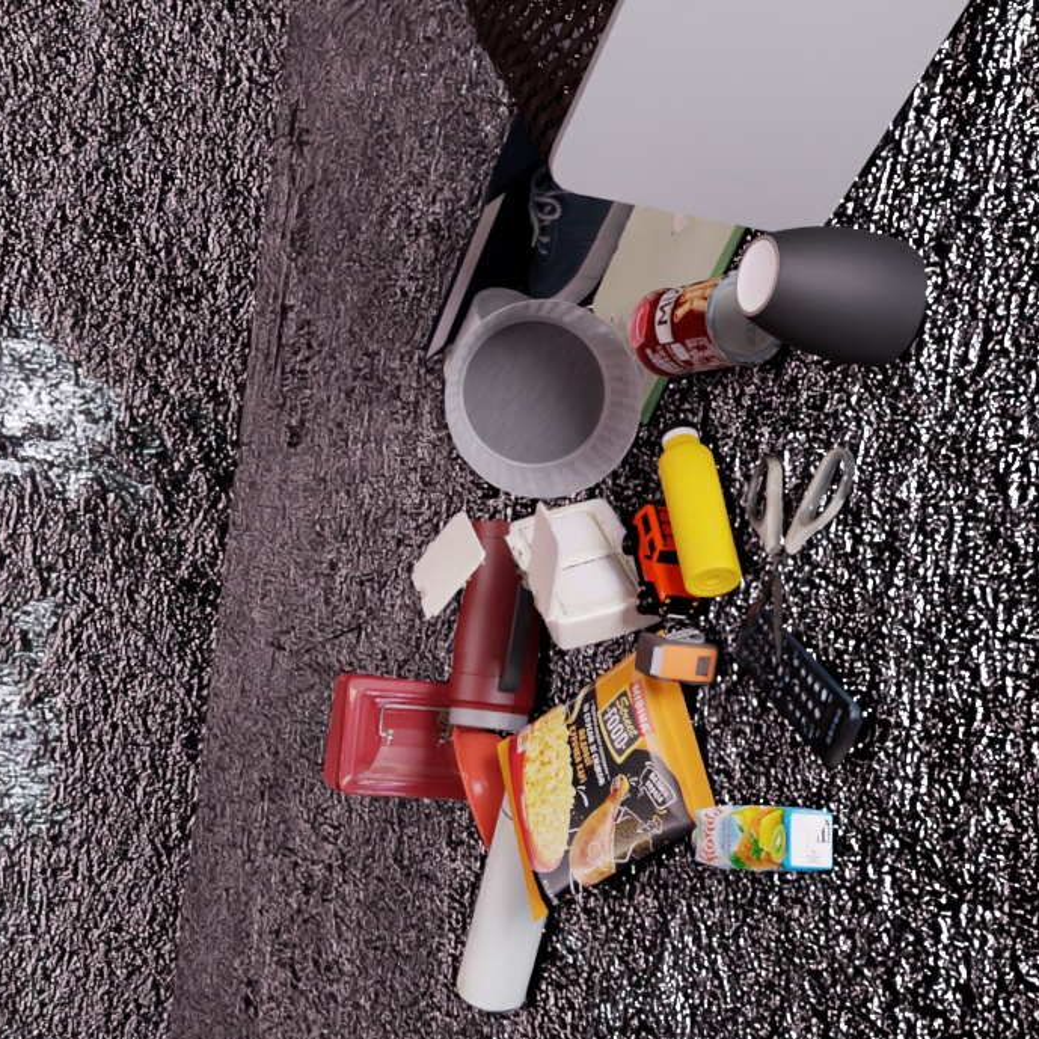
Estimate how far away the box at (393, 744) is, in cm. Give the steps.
Edges: (323, 774), (459, 775)
True size ≈ 14.4 cm
Apparent size = √((459 - 323)² + (775 - 774)²) = 136 px
Focal length ≈ 1380 px
Depth = focal length × true size / apparent size = 1380 × 14.4 / 136 = 146.1 cm
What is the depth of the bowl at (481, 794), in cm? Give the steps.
Edges: (478, 729), (485, 844)
True size ≈ 11.0 cm
Apparent size = √((485 - 478)² + (844 - 729)²) = 115 px
Depth = focal length × true size / apparent size = 1380 × 11.0 / 115 = 132.0 cm
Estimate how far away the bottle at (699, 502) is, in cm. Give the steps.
Edges: (677, 426), (716, 597)
True size ≈ 13.4 cm
Apparent size = √((716 - 677)² + (597 - 426)²) = 175 px
Depth = focal length × true size / apparent size = 1380 × 13.4 / 175 = 105.7 cm
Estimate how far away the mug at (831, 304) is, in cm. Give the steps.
Edges: (736, 295), (926, 295)
True size ≈ 12.3 cm
Apparent size = 926 - 736 = 190 px
Depth = focal length × true size / apparent size = 1380 × 12.3 / 190 = 89.3 cm
